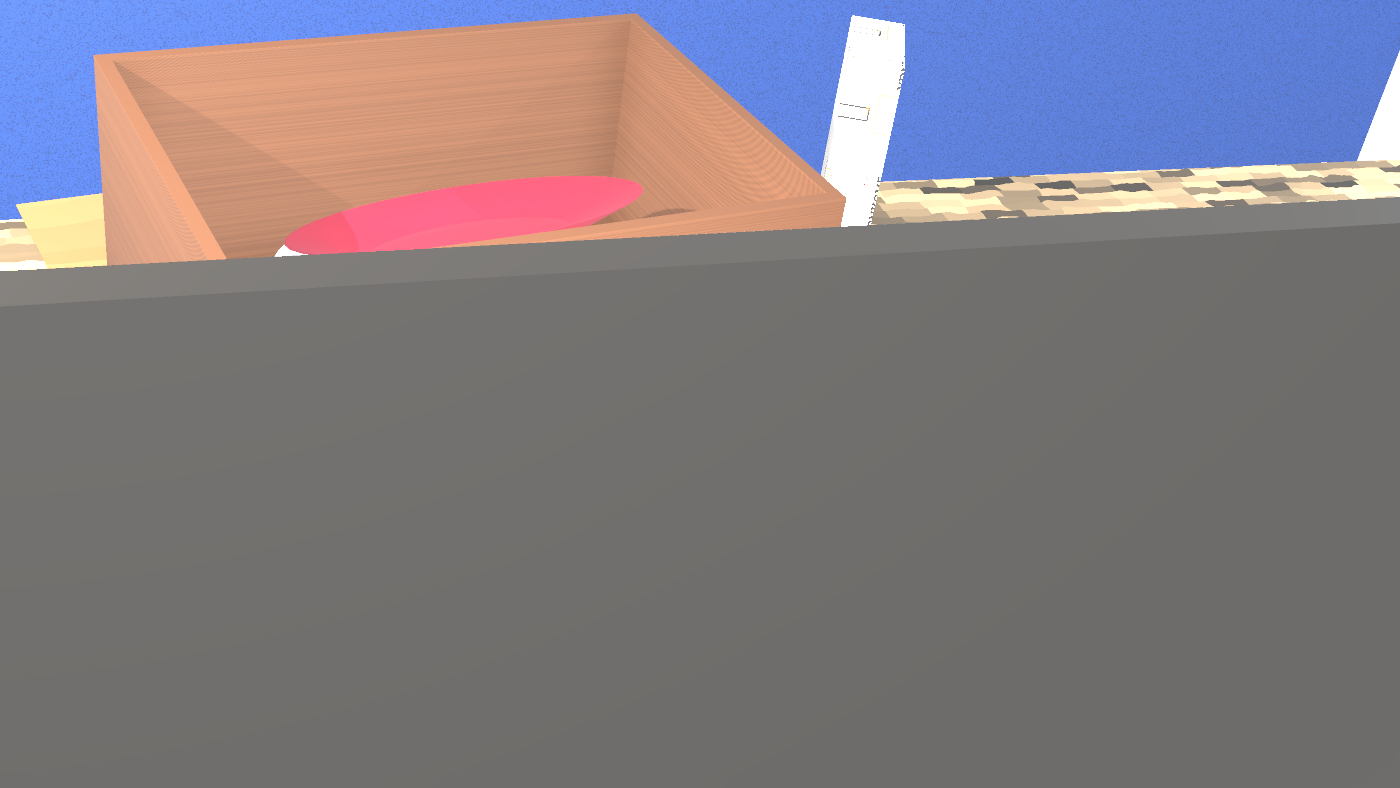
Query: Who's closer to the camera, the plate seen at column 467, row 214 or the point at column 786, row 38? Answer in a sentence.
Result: I'd say the plate seen at column 467, row 214.
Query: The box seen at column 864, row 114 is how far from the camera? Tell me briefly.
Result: Somewhere near 4.2 ft.
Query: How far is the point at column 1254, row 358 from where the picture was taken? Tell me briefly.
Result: Around 2.3 ft.
